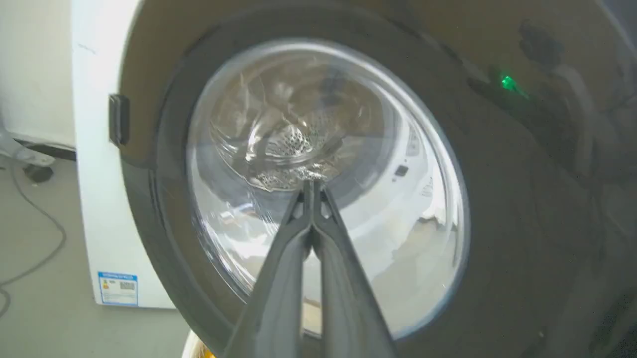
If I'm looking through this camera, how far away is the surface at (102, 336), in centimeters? 46.5
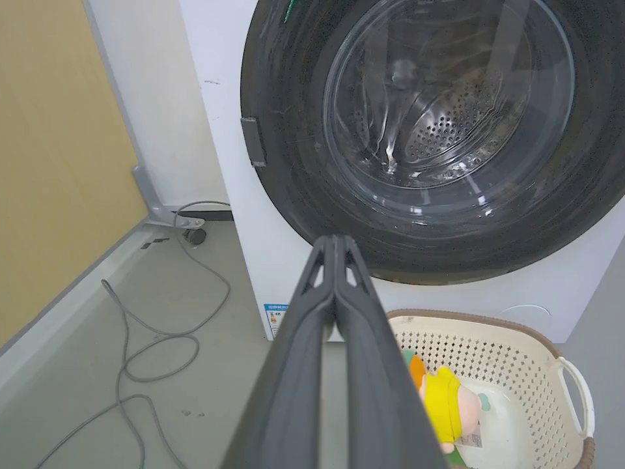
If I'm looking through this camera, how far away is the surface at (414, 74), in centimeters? 39.4
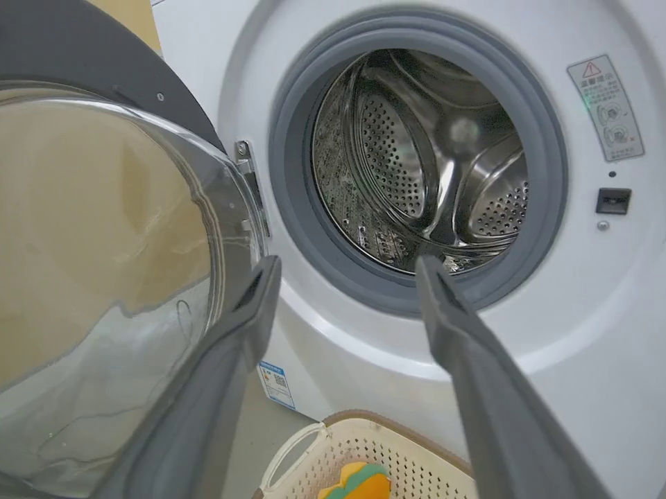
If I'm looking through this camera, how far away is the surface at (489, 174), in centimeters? 64.8
